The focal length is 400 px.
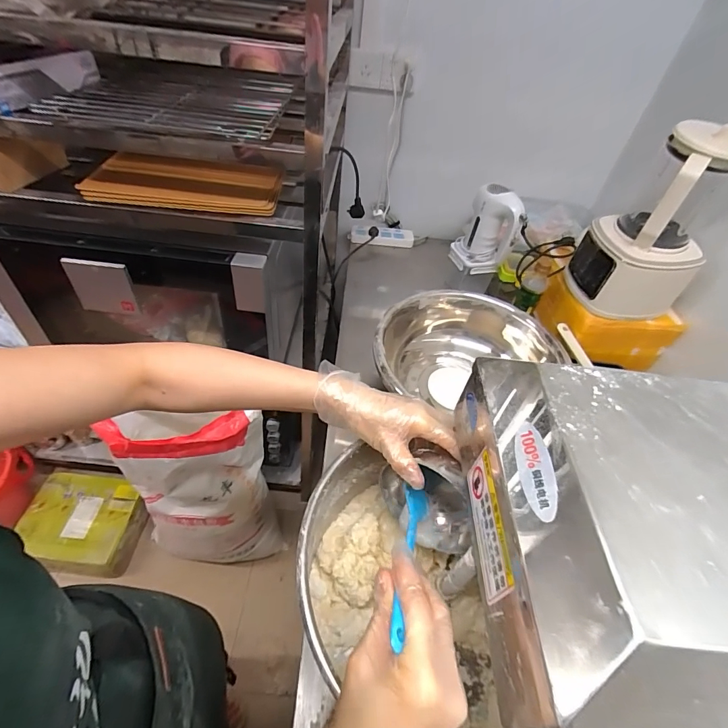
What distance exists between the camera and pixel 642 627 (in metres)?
0.197

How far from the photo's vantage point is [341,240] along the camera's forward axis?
1422mm

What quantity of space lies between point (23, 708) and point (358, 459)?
1.047 feet

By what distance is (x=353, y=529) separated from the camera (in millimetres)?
493

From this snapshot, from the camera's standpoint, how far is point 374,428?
0.402 meters

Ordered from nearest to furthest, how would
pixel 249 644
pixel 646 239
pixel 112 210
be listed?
pixel 112 210 < pixel 646 239 < pixel 249 644

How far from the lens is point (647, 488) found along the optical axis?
24.4 centimetres

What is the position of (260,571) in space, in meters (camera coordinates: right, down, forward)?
(-0.345, 0.675, 1.332)

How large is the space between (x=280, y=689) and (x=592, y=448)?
1285 millimetres

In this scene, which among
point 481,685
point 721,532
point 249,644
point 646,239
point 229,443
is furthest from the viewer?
point 249,644

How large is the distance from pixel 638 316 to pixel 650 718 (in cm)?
84.2

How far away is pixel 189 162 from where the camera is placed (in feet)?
2.407

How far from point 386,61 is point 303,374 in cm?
97.1

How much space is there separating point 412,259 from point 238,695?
1331mm

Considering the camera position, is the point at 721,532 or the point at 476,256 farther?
the point at 476,256

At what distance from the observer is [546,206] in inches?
47.18

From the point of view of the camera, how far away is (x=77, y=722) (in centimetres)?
27.2

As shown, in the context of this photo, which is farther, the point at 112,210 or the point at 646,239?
the point at 646,239

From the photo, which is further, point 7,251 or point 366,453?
point 7,251

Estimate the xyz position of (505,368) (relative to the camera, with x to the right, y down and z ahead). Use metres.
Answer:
(0.111, 0.002, 0.320)

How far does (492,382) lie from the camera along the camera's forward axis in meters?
0.321

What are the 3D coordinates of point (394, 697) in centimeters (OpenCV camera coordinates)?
(1.6, 19.0, 24.0)

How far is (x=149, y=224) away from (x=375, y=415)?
583 millimetres
